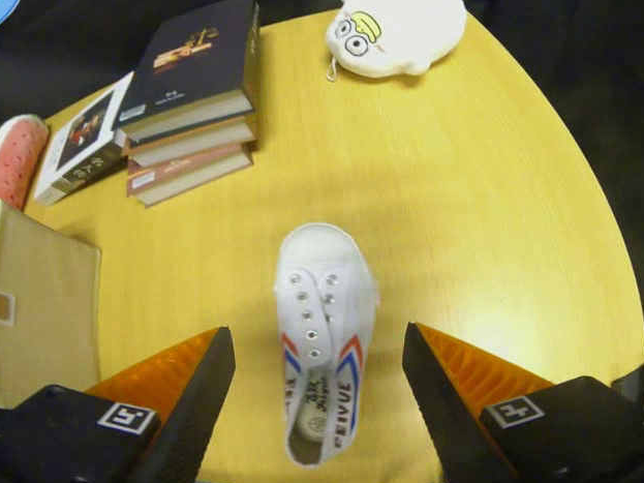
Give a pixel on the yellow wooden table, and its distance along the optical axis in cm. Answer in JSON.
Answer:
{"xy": [476, 210], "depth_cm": 31.2}

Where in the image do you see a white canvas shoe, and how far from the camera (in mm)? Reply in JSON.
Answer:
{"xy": [323, 334], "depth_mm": 269}

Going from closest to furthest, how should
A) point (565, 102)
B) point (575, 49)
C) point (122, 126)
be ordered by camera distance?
point (122, 126) → point (575, 49) → point (565, 102)

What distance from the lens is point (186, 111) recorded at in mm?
317

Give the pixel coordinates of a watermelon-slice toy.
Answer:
(10, 158)

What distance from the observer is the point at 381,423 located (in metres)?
0.260

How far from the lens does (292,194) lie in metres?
0.378

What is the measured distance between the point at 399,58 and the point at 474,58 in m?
0.138

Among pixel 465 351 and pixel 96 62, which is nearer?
pixel 465 351

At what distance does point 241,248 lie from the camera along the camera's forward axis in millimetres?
368

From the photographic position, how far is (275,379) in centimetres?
30.1

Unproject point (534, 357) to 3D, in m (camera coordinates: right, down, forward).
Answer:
(0.187, 0.125, 0.243)

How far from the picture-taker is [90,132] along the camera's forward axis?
1.413ft

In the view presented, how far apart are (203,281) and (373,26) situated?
0.411 metres

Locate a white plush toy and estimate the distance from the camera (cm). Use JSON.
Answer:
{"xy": [395, 26], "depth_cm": 32.9}

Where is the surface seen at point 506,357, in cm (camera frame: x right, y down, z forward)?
(16.0, 12.2, 25.3)

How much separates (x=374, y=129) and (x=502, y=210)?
7.33 inches

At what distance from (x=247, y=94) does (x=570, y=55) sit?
0.845 m

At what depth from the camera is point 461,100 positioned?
36.7 cm

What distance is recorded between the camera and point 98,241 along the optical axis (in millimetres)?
437

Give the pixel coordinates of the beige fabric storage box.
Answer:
(23,315)

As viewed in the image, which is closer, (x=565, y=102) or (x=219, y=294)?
(x=219, y=294)
